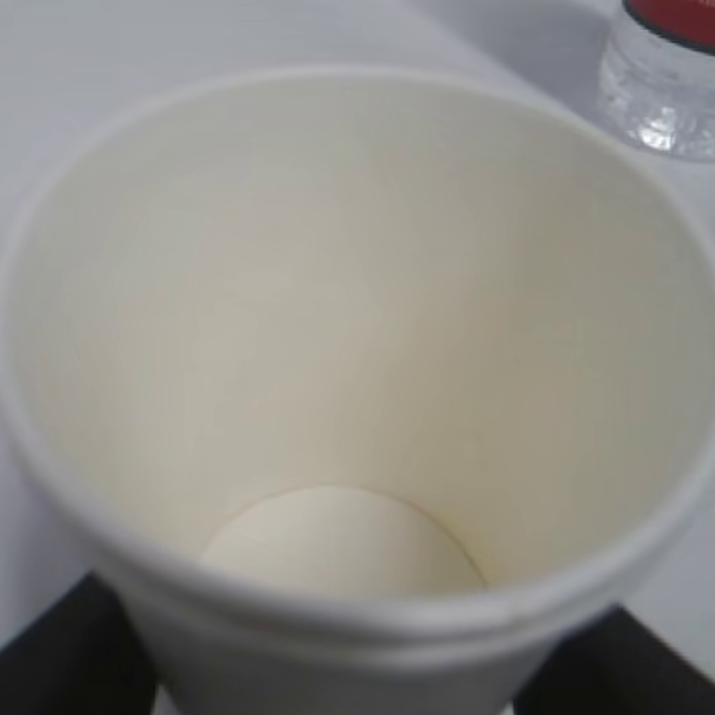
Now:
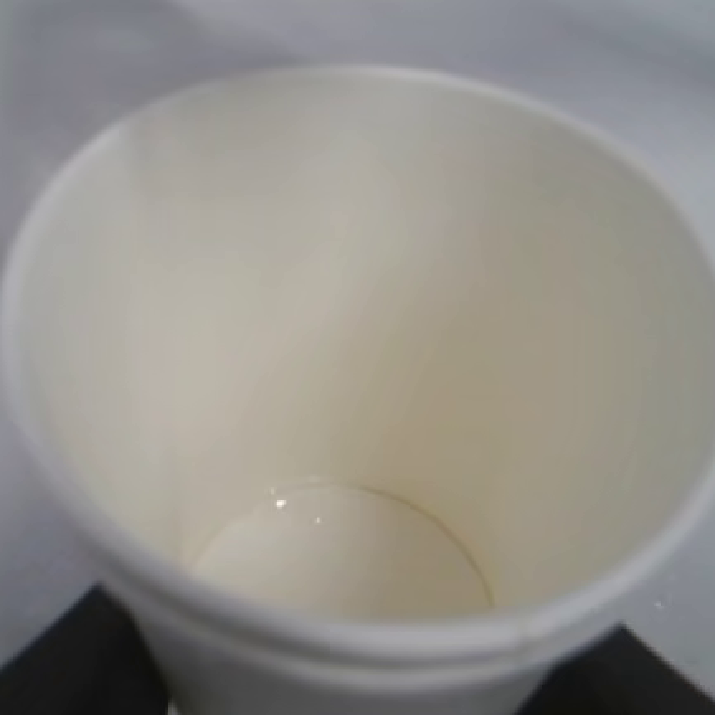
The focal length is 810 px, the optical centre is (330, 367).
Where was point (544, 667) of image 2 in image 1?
on the gripper
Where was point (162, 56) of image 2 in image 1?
out of view
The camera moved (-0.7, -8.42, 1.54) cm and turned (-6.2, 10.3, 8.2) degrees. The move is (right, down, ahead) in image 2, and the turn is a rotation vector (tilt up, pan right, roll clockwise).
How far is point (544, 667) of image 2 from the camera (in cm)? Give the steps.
Same point in image 1: it moves with the camera, so can't triangulate
Depth by eye ≈ 9.7 cm
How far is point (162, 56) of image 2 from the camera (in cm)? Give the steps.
Same point in image 1: out of view, so can't triangulate
Depth by eye ≈ 30.4 cm
